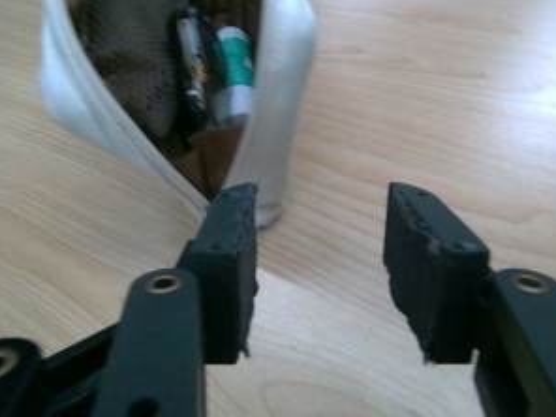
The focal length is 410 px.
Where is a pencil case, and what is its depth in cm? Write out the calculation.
Pixel: (89, 104)
Opposite edges: (41, 86), (302, 96)
Size in the image = sqrt((302 - 41)^2 + (96 - 86)^2) = 261 px
Real size: about 9.1 cm
Distance from the camera = focal length * real size / size in the image = 410 * 9.1 / 261 = 14.3 cm
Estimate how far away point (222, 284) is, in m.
0.071
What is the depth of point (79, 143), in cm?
26.1
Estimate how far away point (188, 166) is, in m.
0.164
